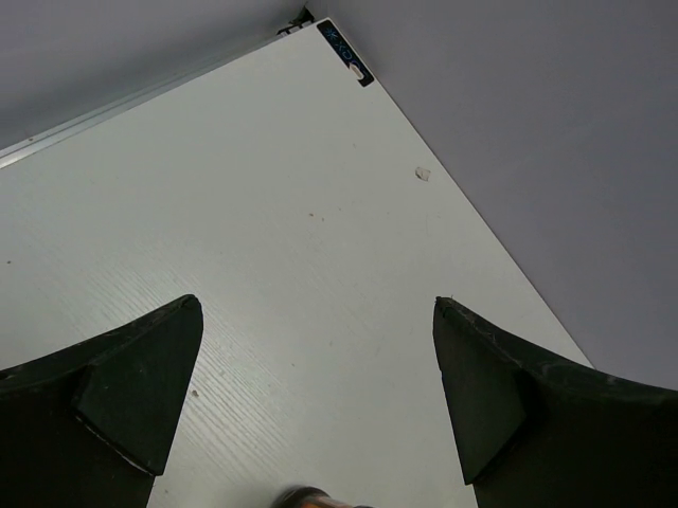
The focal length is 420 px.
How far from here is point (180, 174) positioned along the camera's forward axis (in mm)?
427

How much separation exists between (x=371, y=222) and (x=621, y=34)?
0.34 metres

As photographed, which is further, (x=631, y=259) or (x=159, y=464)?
(x=631, y=259)

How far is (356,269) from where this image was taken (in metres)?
0.51

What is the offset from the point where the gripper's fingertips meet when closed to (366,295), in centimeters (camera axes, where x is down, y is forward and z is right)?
(2.9, 35.6, 4.8)

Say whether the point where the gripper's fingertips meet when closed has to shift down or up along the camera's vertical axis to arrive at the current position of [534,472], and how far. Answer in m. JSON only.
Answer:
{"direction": "down", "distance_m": 0.022}

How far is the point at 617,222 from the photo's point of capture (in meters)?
0.56

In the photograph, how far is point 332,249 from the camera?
0.50 meters

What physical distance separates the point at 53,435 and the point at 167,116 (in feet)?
1.40

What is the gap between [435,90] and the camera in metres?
0.59

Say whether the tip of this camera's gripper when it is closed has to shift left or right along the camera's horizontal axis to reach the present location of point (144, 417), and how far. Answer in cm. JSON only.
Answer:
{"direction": "left", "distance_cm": 4.2}

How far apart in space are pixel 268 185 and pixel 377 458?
32.7 cm

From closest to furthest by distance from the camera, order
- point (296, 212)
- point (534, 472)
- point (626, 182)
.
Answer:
point (534, 472)
point (296, 212)
point (626, 182)

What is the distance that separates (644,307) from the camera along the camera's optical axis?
60.9cm

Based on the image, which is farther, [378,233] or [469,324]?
[378,233]

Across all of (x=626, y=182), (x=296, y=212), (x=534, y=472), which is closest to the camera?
(x=534, y=472)

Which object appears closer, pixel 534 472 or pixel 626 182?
pixel 534 472

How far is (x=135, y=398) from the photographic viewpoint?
0.10 metres

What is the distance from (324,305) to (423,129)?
13.45 inches

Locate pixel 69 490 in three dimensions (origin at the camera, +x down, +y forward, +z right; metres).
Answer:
(0.044, 0.078, -0.050)

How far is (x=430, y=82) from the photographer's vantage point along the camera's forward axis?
1.944 ft

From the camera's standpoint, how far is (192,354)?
0.14 meters

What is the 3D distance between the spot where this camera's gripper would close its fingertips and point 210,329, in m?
0.28

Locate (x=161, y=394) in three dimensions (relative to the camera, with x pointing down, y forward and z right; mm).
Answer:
(38, 115, -47)

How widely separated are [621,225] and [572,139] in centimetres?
14.1

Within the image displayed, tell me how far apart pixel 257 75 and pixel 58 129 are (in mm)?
237

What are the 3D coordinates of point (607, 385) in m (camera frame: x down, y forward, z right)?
(0.022, 0.069, 0.047)
